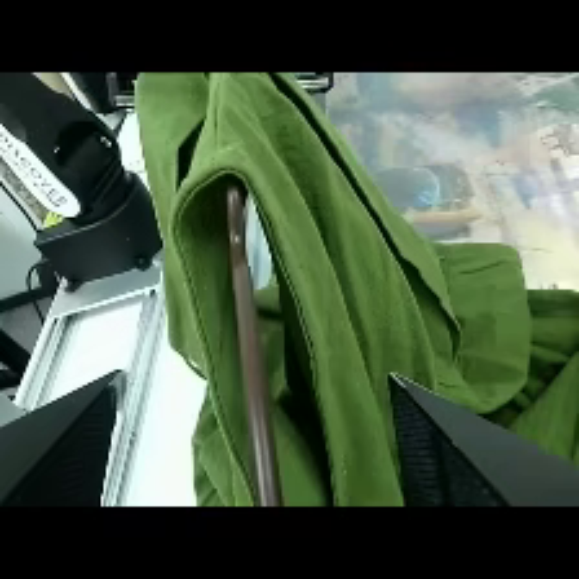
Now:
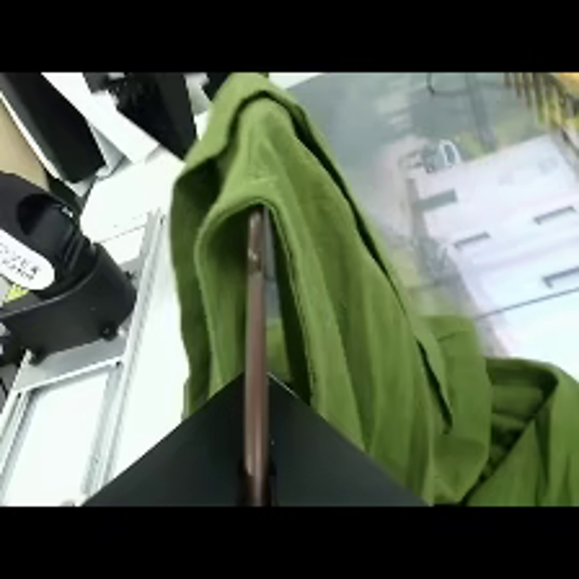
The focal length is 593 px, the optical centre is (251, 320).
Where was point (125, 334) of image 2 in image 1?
[159, 265]
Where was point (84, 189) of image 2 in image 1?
[115, 122]
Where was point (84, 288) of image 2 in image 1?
[119, 216]
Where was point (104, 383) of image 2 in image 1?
[139, 312]
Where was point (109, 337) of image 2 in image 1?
[143, 267]
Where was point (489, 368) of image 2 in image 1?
[531, 298]
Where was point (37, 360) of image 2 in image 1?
[73, 287]
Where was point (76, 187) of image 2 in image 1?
[108, 119]
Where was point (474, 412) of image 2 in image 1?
[515, 343]
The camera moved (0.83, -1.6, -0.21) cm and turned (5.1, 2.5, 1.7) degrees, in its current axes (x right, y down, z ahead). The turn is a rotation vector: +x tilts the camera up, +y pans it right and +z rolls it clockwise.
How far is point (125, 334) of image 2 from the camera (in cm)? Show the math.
Match in image 1: (159, 265)
Lens distortion: small
With the camera's turn undone = (159, 265) rotated by (-5.1, -2.5, -1.7) degrees = (132, 321)
Shift in y = 321 − 334 = -13 px
Pixels from centre = 321 − 320 = 1 px
Depth = (focal length × move down − pixels from centre × move ahead) / shift = (593 × (-1.6) − 1 × (-0.21)) / (-13) = (-948.8 − (-0.21)) / (-13) = -948.59 / (-13) = 73.0 cm
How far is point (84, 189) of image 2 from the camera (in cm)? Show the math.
Match in image 1: (115, 122)
Lens distortion: small
With the camera's turn undone = (115, 122) rotated by (-5.1, -2.5, -1.7) degrees = (86, 182)
Shift in y = 182 − 189 = -7 px, too small to triangulate
Depth by eye ≈ 115.4 cm
